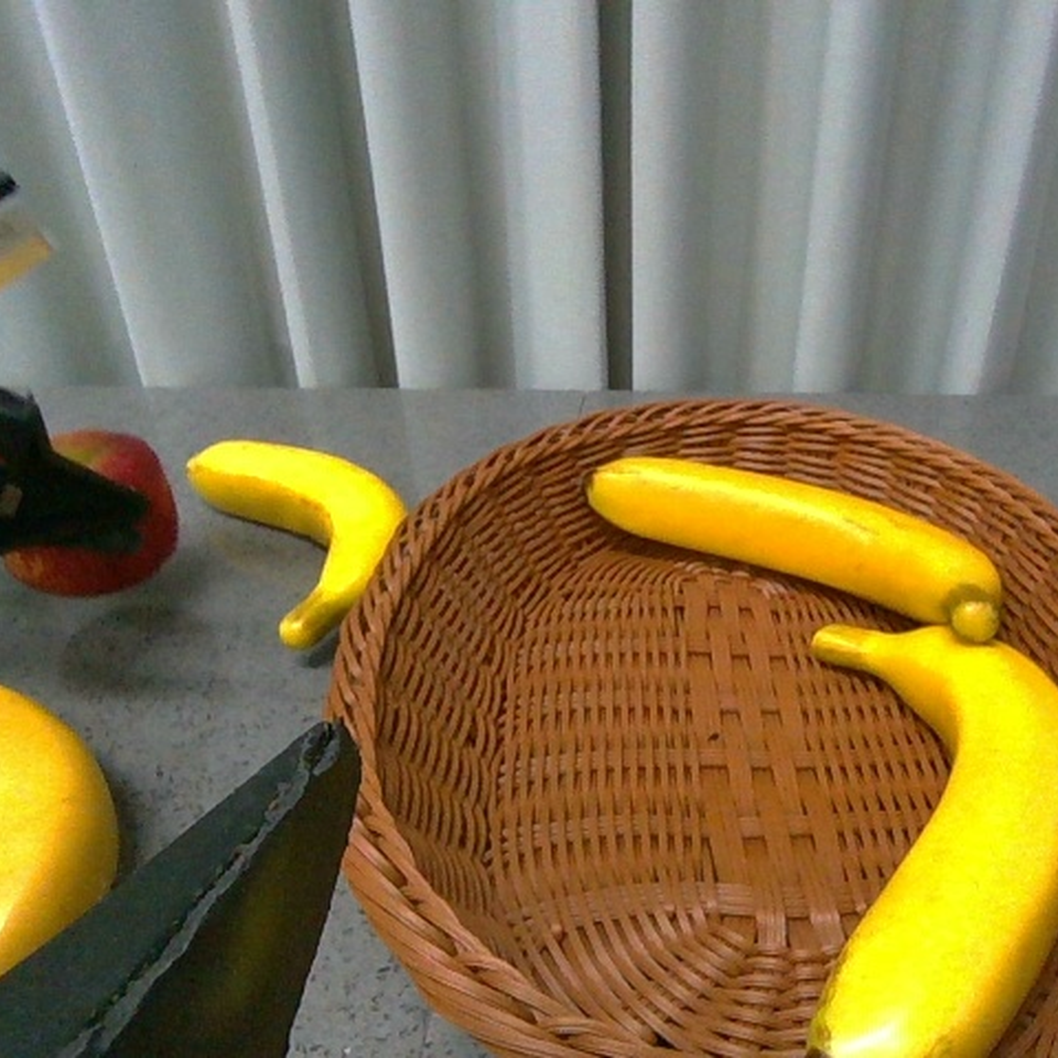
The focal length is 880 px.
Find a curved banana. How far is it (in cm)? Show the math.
Pixel: (845, 541)
Opposite edges: (600, 468), (999, 596)
Apparent size = sqrt((999 - 600)^2 + (596 - 468)^2) = 419 px
True size ≈ 17.7 cm
Distance = focal length * true size / apparent size = 880 * 17.7 / 419 = 37.2 cm
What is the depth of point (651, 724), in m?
0.319
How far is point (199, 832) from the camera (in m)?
0.079
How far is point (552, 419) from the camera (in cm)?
60.0
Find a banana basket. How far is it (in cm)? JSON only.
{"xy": [635, 821], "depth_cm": 28.0}
